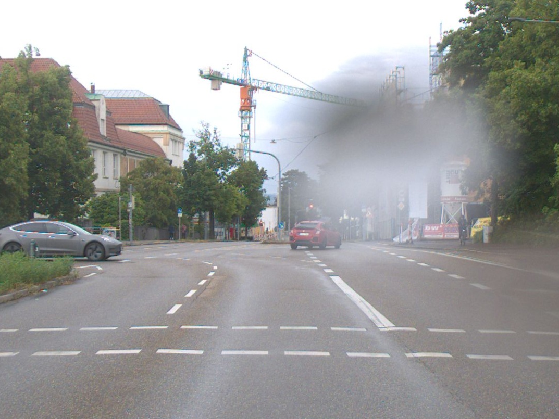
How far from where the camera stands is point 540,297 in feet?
55.8

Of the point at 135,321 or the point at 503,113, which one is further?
the point at 503,113

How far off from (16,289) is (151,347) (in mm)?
8064

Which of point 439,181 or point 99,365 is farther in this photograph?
point 439,181

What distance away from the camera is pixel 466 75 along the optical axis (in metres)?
48.5

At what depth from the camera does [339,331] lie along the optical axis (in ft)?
37.4

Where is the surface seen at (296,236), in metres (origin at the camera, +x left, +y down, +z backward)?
(-0.86, 1.31, -42.52)

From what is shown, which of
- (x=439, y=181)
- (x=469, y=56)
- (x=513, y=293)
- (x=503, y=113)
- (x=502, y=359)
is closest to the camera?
(x=502, y=359)

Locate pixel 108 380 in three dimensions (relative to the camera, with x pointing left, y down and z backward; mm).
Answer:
(1593, 1522, -7860)

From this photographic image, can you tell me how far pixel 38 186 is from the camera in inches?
2372

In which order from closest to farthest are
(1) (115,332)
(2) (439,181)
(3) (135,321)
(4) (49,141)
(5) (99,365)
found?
(5) (99,365) < (1) (115,332) < (3) (135,321) < (4) (49,141) < (2) (439,181)

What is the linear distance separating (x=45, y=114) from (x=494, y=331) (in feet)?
177

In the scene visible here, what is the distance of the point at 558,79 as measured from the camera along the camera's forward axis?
39472mm

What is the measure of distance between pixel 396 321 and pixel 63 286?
391 inches

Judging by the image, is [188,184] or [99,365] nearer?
[99,365]

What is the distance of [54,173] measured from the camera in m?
60.5

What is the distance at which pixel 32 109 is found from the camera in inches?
2424

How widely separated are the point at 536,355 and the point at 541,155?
33446 mm

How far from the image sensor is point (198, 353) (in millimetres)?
9478

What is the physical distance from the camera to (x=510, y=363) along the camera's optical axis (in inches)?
355

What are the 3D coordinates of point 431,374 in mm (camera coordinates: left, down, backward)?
(-1496, 1556, -8278)

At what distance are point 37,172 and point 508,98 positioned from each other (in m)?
35.8

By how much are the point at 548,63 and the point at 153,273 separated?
82.2 feet
